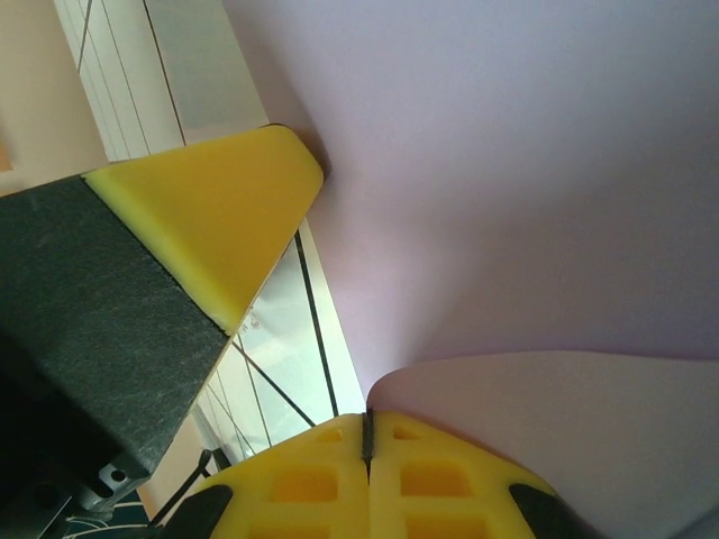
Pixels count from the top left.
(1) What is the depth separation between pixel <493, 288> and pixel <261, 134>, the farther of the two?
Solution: 2.3 centimetres
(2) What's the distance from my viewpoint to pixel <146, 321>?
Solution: 7.7 centimetres
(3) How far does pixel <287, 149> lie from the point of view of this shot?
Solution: 9.1 centimetres
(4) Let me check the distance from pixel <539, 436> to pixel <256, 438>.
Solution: 24.8 centimetres
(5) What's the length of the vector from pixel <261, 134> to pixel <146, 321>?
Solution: 4.2 centimetres
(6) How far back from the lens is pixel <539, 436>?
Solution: 6.8 centimetres
